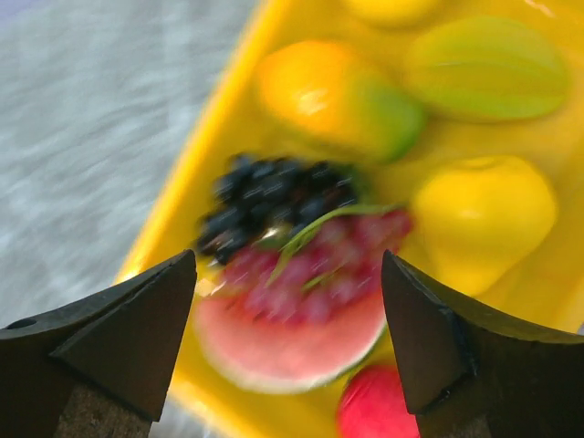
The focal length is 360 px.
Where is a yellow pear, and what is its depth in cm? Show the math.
Position in the image: (484, 219)
Edge pixels: (440, 173), (516, 263)
Size in the image = √((516 − 440)² + (263 − 173)²) = 118 px
True size ≈ 6.8 cm
Distance = focal length × true size / size in the image = 360 × 6.8 / 118 = 20.7 cm
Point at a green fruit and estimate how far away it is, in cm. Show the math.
Position in the image: (487, 69)
Edge pixels: (405, 73), (565, 63)
Size in the image = √((565 − 405)² + (73 − 63)²) = 160 px
True size ≈ 9.3 cm
Distance = focal length × true size / size in the image = 360 × 9.3 / 160 = 20.9 cm
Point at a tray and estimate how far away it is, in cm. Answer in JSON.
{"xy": [219, 138], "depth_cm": 23.4}
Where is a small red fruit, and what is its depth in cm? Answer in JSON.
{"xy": [379, 407], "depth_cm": 21.1}
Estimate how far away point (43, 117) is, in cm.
32.9
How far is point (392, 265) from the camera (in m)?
0.131
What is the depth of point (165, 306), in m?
0.117
